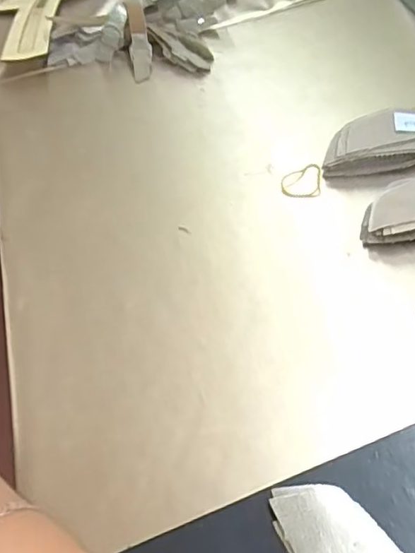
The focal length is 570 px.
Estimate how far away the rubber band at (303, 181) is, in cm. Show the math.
Opposite edges: (281, 181), (321, 181)
Real size ≈ 3.9 cm
Size in the image = 321 - 281 = 40 px
Distance = focal length * real size / size in the image = 570 * 3.9 / 40 = 55.6 cm
